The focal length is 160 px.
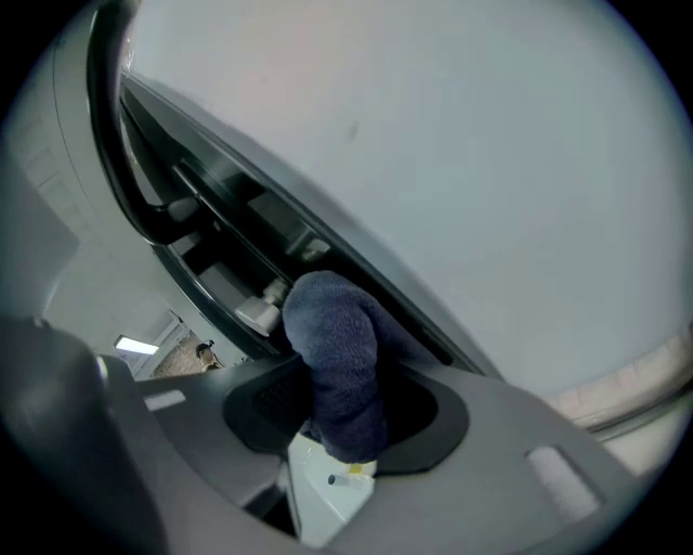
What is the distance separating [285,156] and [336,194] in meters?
0.033

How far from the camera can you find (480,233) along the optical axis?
0.189 ft

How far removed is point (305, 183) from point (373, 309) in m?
0.076

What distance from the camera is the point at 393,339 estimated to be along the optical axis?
3.54 inches

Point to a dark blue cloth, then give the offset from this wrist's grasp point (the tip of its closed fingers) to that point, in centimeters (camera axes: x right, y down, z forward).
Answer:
[332, 337], offset (0.0, -1.9, -2.5)

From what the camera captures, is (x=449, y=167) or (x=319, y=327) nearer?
(x=449, y=167)

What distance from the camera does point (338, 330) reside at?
83mm

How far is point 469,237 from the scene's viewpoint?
0.061 m

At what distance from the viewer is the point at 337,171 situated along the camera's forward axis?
6.7 centimetres

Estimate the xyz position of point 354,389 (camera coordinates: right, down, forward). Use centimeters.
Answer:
(0.5, 6.8, 8.2)

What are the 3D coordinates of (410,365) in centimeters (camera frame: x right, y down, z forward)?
(3.5, 5.2, 8.0)

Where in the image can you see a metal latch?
(261, 311)

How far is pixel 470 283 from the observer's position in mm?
71

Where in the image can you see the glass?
(476,153)

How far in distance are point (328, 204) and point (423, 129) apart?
0.171 feet

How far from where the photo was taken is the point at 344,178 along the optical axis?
0.221ft

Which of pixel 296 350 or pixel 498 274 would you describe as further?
pixel 296 350

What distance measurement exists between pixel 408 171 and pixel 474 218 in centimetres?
3.3

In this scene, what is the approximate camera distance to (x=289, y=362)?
7.8 cm
